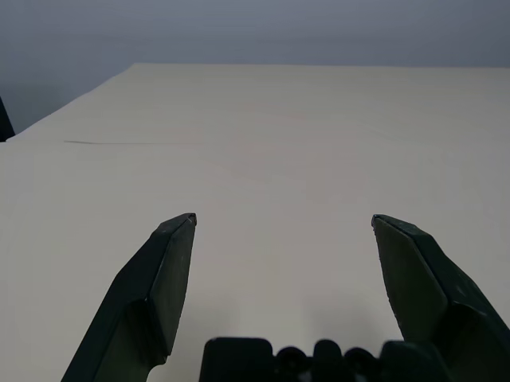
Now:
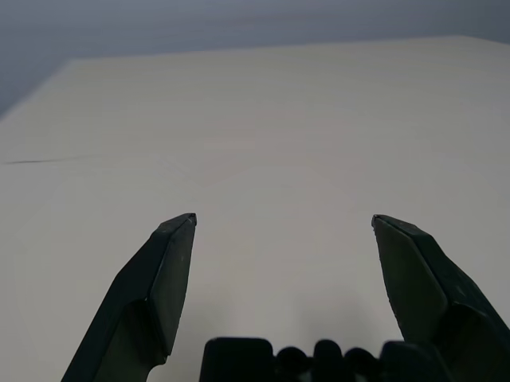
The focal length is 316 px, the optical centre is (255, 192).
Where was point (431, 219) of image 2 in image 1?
[457, 243]
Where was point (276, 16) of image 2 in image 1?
[327, 33]
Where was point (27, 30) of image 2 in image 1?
[98, 33]
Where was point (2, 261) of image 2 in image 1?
[26, 222]
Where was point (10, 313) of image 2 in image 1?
[19, 268]
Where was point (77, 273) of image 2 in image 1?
[86, 242]
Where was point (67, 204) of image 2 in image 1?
[93, 181]
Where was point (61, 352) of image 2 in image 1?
[52, 309]
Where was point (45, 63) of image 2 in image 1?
[108, 62]
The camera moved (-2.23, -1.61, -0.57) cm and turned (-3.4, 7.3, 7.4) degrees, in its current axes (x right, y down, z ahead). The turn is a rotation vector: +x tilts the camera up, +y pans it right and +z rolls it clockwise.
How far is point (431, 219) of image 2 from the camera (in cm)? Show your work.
Same point in image 1: (457, 243)
Lens distortion: small
Corrected for the turn = (457, 243) rotated by (3.4, -7.3, -7.4) degrees = (407, 199)
Shift in x = 407 - 431 = -24 px
Pixels from centre = 407 - 255 = 152 px
Depth = (focal length * move right - pixels from centre * move ahead) / shift = (316 * (-2.23) - 152 * (-0.57)) / (-24) = (-704.68 - (-86.64)) / (-24) = -618.04 / (-24) = 25.8 cm
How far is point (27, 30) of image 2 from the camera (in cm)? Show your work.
Same point in image 1: (98, 33)
Lens distortion: small
Corrected for the turn = (98, 33) rotated by (3.4, -7.3, -7.4) degrees = (14, 21)
Shift in x = 14 - 27 = -13 px
Pixels from centre = 14 - 255 = -241 px
Depth = (focal length * move right - pixels from centre * move ahead) / shift = (316 * (-2.23) - (-241) * (-0.57)) / (-13) = (-704.68 - 137.37) / (-13) = -842.05 / (-13) = 64.8 cm
